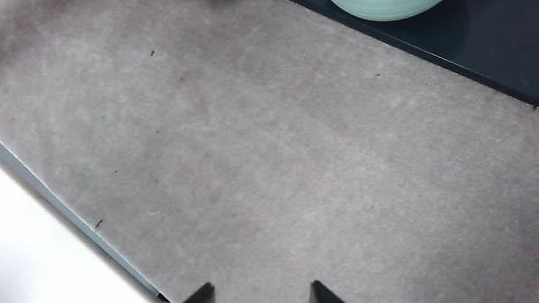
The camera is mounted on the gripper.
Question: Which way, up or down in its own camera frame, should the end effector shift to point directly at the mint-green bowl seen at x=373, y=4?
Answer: Up

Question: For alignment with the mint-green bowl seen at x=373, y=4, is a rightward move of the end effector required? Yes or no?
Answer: Yes

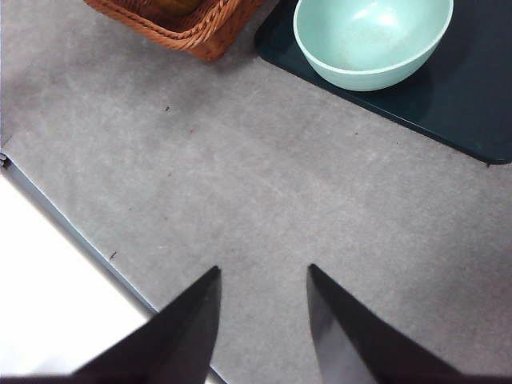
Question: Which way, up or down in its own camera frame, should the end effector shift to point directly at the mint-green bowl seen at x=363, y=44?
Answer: Up

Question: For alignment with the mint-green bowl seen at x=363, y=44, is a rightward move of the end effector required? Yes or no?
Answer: Yes

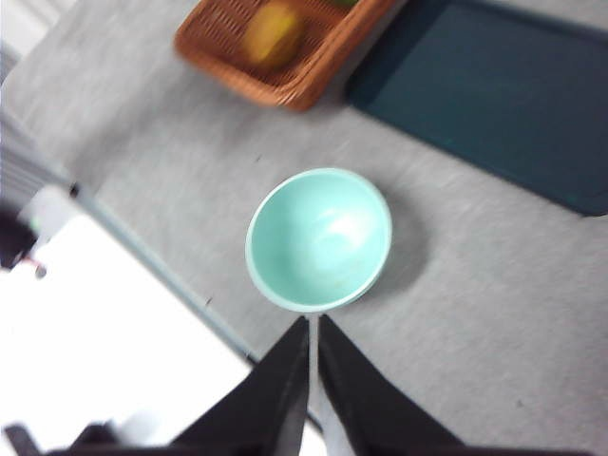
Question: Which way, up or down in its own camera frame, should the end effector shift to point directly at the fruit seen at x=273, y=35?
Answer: Up

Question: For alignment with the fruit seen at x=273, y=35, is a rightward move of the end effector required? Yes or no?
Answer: No

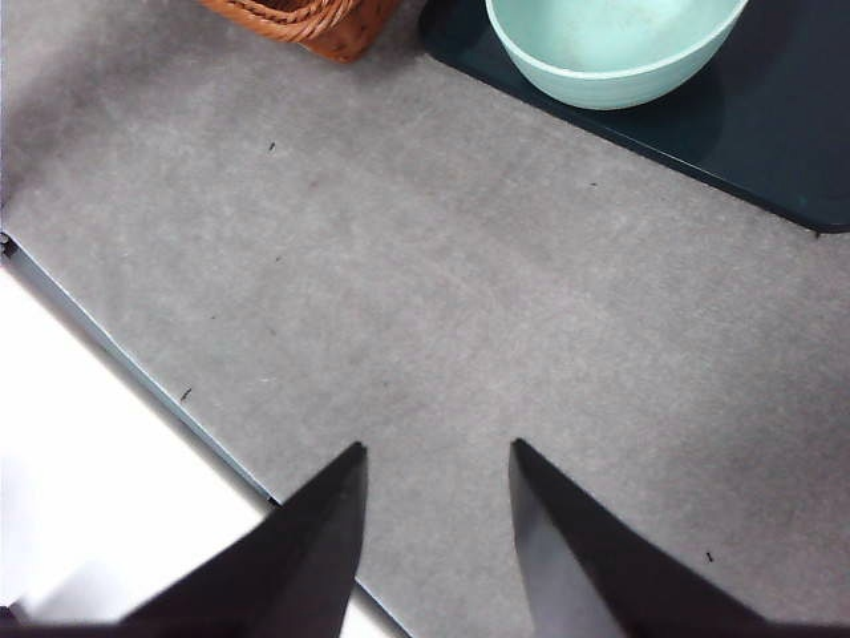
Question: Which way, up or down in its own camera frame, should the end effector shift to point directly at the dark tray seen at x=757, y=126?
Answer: Up

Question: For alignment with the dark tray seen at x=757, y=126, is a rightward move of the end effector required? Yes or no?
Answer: Yes

